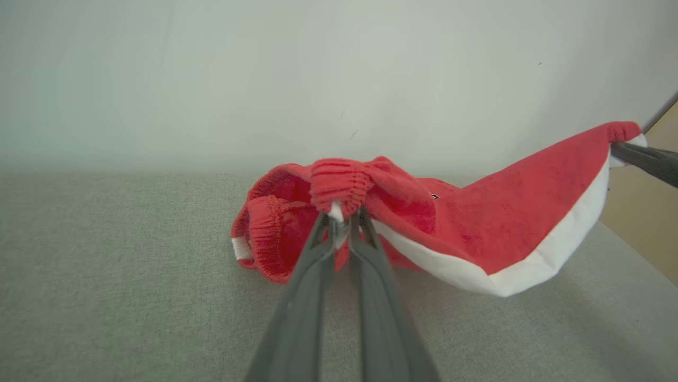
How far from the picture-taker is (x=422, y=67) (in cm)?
41.4

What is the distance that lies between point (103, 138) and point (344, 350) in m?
0.363

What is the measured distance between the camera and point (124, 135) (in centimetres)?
31.4

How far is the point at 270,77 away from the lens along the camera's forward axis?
338 mm

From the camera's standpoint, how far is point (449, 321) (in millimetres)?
205

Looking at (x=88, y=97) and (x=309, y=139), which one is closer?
(x=88, y=97)

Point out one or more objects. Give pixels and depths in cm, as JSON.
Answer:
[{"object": "pale wall", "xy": [339, 79], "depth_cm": 37.6}]

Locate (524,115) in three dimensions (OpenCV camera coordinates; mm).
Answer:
(439, -157, 592)

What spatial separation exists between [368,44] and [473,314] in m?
0.346

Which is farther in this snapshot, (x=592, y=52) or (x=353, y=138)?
(x=592, y=52)

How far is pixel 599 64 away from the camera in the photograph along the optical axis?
1.899 ft

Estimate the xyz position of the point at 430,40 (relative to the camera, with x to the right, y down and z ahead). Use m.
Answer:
(0.144, -0.218, 0.390)

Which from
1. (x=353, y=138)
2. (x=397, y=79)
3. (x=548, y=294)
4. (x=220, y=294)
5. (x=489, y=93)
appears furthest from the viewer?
(x=489, y=93)

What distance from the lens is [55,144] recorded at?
0.953 feet

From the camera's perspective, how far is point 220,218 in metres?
0.230

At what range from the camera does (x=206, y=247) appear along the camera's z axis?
7.95 inches

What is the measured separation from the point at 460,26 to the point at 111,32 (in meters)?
0.455

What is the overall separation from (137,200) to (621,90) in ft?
3.679
